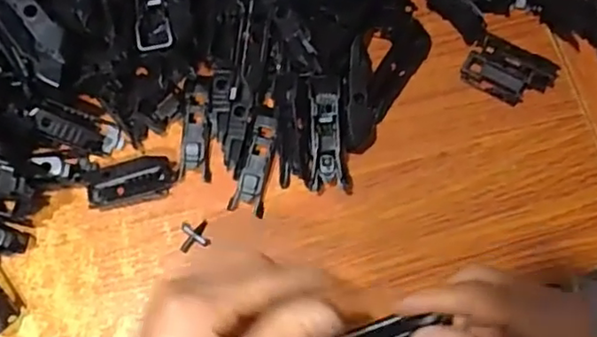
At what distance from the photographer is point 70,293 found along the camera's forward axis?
1.212 ft

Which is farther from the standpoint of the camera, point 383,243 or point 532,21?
point 532,21

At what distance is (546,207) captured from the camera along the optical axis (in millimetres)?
379

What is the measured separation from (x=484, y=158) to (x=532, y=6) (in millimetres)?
108

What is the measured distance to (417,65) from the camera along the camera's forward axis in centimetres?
40.7

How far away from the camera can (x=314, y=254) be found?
0.37 metres

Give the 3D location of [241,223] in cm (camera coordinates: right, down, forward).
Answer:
(-3.4, 3.3, 37.8)

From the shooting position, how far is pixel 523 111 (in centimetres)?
39.7

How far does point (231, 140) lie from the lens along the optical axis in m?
0.38

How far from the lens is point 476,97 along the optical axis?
15.66 inches

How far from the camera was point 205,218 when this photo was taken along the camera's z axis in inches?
14.97

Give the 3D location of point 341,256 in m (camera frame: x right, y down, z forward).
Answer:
(0.025, 0.052, 0.372)

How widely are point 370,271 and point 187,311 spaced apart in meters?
0.14

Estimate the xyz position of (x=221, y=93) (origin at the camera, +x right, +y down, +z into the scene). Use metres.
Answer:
(-0.047, -0.046, 0.387)

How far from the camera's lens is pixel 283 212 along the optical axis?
38.1cm

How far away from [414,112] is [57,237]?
23.2 centimetres

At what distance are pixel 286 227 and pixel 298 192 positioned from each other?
0.02m

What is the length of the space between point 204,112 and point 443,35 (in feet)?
0.54

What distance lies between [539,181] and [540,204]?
0.047 feet
